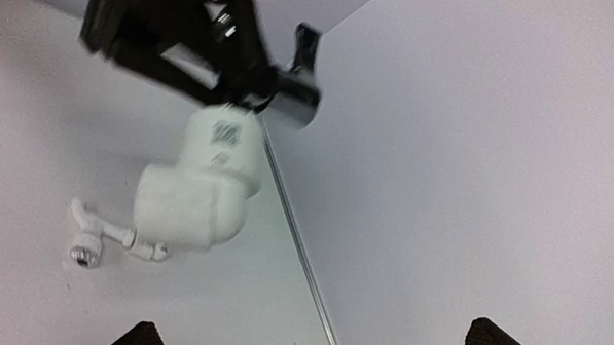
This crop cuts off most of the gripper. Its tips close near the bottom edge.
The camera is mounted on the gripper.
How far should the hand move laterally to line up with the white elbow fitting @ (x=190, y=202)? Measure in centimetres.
4.8cm to the left
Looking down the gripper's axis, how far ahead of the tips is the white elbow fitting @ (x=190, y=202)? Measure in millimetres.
~45mm
